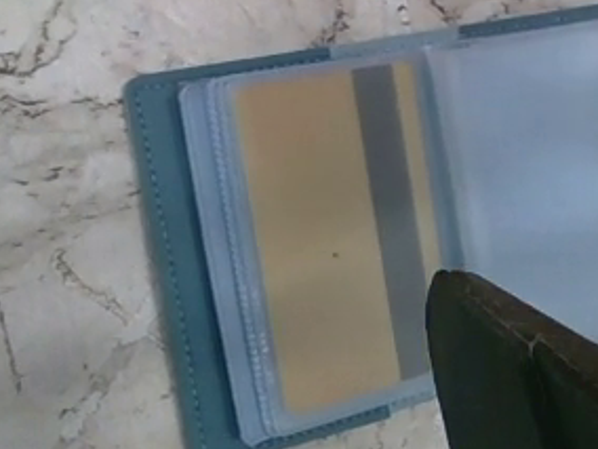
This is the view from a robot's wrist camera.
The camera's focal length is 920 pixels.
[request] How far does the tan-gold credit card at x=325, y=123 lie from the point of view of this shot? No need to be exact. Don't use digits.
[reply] nine inches
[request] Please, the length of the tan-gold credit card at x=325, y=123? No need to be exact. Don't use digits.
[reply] three inches
